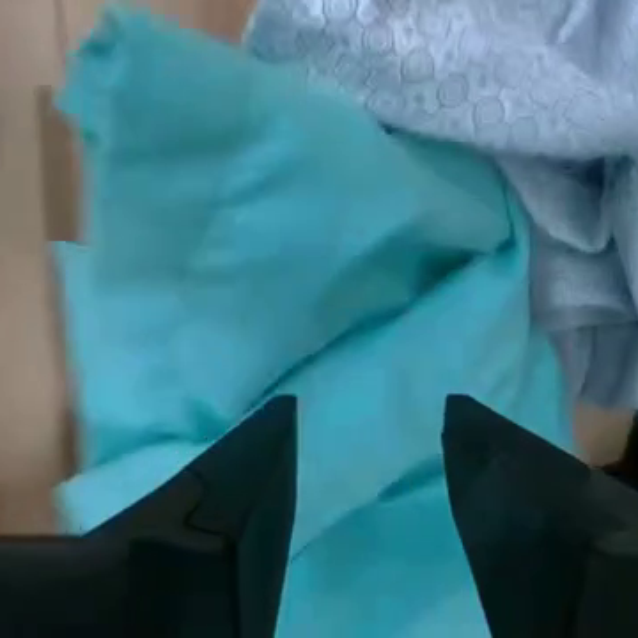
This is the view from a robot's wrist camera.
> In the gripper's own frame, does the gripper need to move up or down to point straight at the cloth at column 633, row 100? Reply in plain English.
In the gripper frame, pointing straight at the cloth at column 633, row 100 requires the gripper to move up.
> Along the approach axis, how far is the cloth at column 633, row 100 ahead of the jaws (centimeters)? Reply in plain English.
Only counting the approach direction, the cloth at column 633, row 100 is forward of the fingertip plane by 6.8 cm.
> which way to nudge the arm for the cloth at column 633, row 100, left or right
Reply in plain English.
Relative to the gripper, the cloth at column 633, row 100 is on the right.
